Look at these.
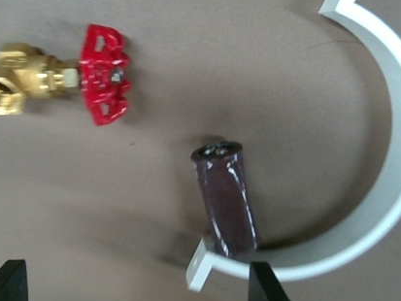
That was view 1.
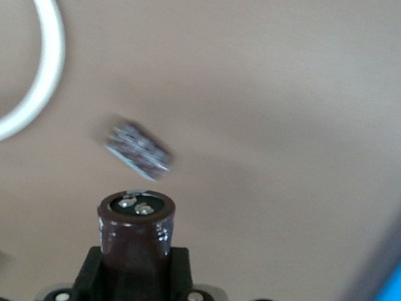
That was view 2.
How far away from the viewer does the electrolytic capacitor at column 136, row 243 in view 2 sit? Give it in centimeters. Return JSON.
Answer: {"result_cm": 13.9}
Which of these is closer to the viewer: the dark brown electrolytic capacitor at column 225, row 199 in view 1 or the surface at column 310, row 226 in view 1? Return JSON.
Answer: {"result": "dark brown electrolytic capacitor at column 225, row 199 in view 1"}
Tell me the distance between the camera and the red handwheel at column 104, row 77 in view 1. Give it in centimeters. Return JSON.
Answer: {"result_cm": 17.6}
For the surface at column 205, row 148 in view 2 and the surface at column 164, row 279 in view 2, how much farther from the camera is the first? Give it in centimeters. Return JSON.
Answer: {"result_cm": 19.0}
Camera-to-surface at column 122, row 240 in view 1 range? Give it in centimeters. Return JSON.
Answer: {"result_cm": 24.3}
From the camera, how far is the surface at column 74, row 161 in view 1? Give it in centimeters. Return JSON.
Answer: {"result_cm": 22.7}
